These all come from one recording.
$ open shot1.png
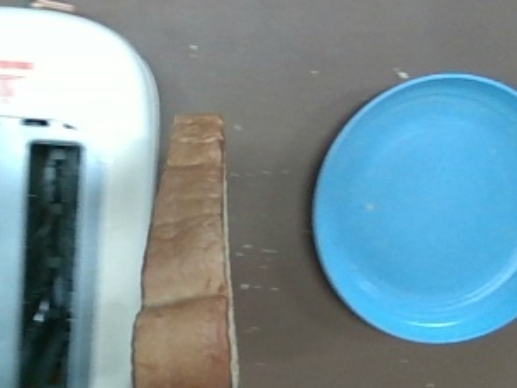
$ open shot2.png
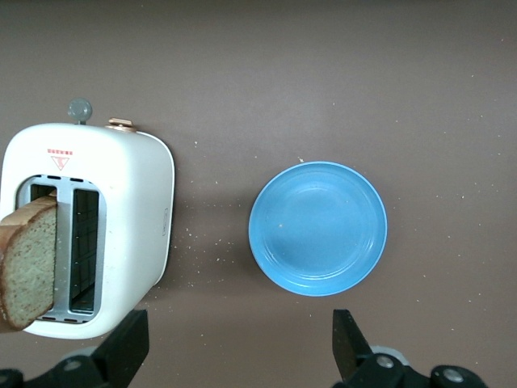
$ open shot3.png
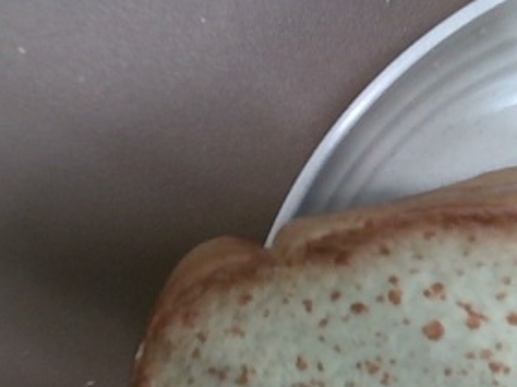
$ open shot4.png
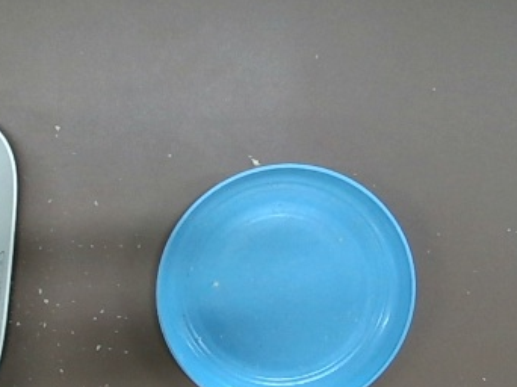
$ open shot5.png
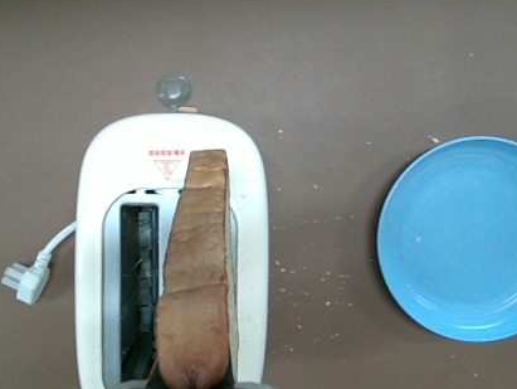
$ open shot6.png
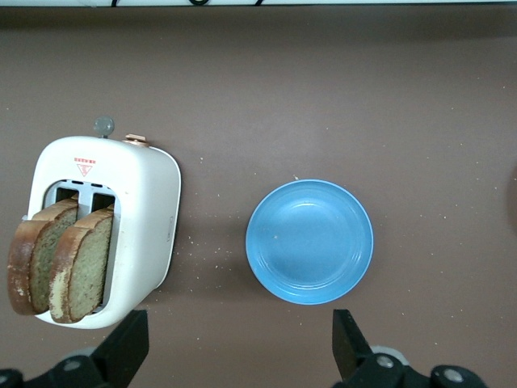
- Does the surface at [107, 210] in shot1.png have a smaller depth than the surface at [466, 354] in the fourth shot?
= yes
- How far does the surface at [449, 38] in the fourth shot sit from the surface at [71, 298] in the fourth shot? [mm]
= 358
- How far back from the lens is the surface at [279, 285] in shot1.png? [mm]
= 495
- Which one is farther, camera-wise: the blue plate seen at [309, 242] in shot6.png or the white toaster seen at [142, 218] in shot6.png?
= blue plate
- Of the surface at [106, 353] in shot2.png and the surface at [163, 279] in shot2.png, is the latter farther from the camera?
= yes
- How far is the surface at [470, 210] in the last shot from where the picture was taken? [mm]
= 509
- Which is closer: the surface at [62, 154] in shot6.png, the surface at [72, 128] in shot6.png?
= surface at [62, 154] in shot6.png
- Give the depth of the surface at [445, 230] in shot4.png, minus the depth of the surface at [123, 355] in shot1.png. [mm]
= 178
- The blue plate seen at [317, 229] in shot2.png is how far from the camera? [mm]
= 467
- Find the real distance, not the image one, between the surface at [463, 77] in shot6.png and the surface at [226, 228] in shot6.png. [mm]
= 449
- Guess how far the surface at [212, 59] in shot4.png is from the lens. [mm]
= 455
